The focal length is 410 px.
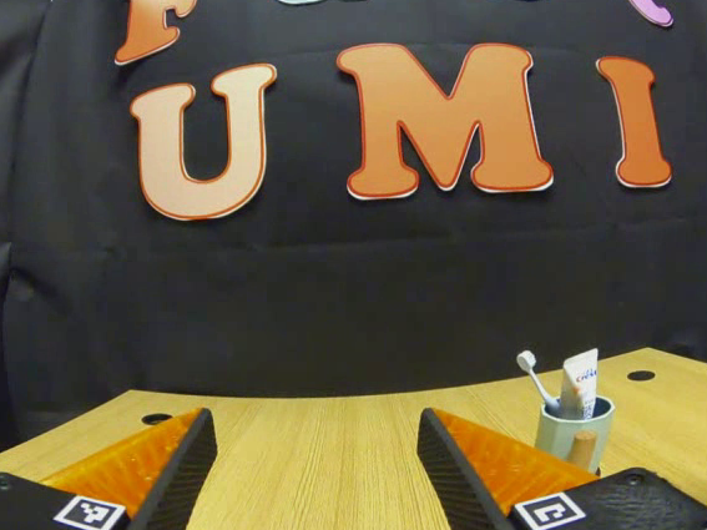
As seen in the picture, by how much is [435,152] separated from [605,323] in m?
0.552

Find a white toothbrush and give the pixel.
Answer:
(535,372)

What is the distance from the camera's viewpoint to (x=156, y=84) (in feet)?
2.441

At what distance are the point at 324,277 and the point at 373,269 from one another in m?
0.094

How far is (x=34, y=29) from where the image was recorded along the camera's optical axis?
702 mm

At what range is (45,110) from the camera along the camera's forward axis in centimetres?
75.1

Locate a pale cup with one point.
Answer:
(575,435)

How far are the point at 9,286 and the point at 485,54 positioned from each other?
134.5 centimetres

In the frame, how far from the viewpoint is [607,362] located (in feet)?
2.511

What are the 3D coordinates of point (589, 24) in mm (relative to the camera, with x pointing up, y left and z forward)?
(665, -633, 703)

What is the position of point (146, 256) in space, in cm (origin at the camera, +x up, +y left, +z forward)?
(1.6, 43.6, 76.2)

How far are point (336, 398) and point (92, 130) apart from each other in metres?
0.895

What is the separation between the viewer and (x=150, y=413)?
68.4 cm

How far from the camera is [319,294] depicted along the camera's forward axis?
29.75 inches

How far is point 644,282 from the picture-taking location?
2.396 ft

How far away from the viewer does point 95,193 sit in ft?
2.485
